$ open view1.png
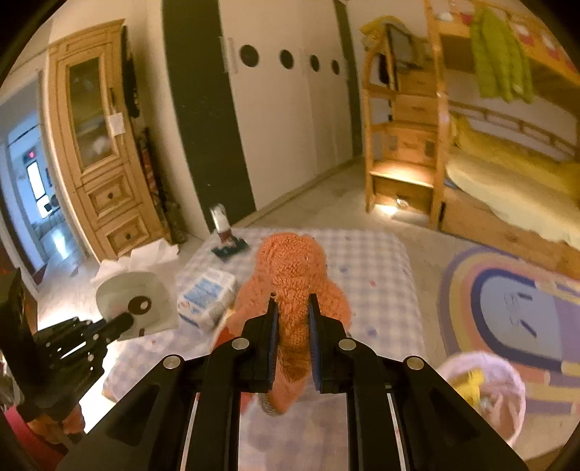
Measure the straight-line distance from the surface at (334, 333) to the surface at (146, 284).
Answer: 194 millimeters
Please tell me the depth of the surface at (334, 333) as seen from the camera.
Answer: 84 millimeters
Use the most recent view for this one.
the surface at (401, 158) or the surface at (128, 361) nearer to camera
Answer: the surface at (128, 361)
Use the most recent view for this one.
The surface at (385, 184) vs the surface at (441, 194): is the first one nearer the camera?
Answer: no
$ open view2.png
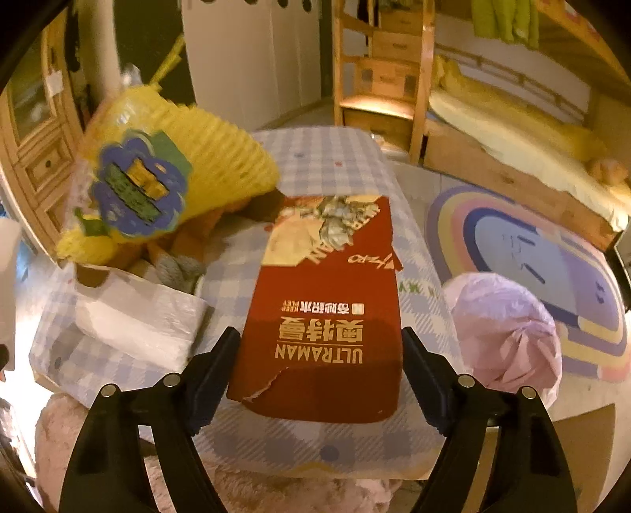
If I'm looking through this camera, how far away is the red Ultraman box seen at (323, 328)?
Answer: 119 millimeters
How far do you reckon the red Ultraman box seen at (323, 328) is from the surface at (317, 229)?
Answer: 72 millimeters
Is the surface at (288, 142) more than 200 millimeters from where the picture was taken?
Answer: yes
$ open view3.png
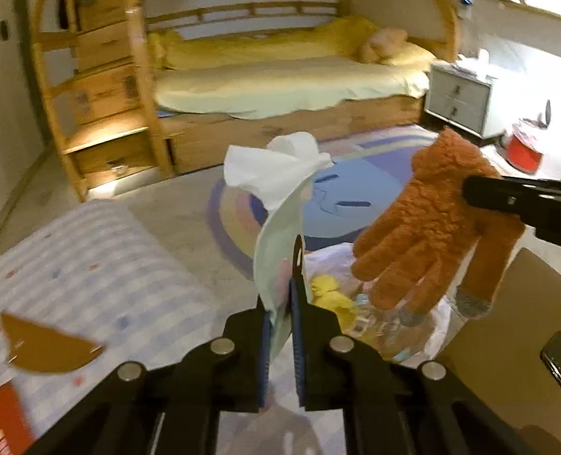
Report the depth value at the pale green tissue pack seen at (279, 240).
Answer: 108 millimeters
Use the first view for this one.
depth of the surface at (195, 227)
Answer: 1340 millimeters
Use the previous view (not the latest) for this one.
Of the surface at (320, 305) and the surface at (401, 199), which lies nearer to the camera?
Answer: the surface at (320, 305)
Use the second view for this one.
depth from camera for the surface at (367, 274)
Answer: 139 millimeters
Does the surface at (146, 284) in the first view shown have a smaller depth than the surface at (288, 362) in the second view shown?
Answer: no
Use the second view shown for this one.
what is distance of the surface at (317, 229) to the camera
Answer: 164 millimeters
